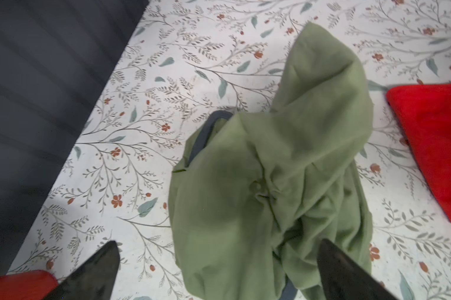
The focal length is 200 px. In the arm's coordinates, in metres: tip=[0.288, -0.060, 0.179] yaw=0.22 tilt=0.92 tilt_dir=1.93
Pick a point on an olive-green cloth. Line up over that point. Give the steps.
Olive-green cloth: at (267, 192)
Spot straight below the gripper: (235, 246)
Offset right in the picture ≈ 0.034 m
Offset up in the picture ≈ 0.042 m
Picture right, in the arm's axes = (cos(yaw), sin(yaw)) = (cos(0.22), sin(0.22)) = (0.976, 0.218)
Picture up, in the arm's axes = (-sin(yaw), cos(yaw)) = (-0.218, 0.976)
Move = offset right × picture right + offset up × picture up = 0.034 × (0.976, 0.218) + 0.042 × (-0.218, 0.976) = (0.024, 0.048) m
Target = tip + move = (0.288, -0.060) + (0.024, 0.048) = (0.312, -0.012) m
Length of the move = √(0.024² + 0.048²) = 0.054 m
Lined up before moving (within 0.02 m)? 0.054 ≥ 0.02, so no
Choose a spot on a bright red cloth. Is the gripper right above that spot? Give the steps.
Bright red cloth: at (449, 116)
Spot straight below the gripper: (235, 246)
Offset right in the picture ≈ 0.266 m
Offset up in the picture ≈ 0.131 m
Picture right, in the arm's axes = (cos(yaw), sin(yaw)) = (cos(0.22), sin(0.22)) = (0.976, 0.218)
Picture up, in the arm's axes = (-sin(yaw), cos(yaw)) = (-0.218, 0.976)
Move = offset right × picture right + offset up × picture up = 0.266 × (0.976, 0.218) + 0.131 × (-0.218, 0.976) = (0.231, 0.186) m
Target = tip + move = (0.288, -0.060) + (0.231, 0.186) = (0.519, 0.126) m
Length of the move = √(0.231² + 0.186²) = 0.297 m
Lined up (within 0.02 m)? 0.297 ≥ 0.02, so no
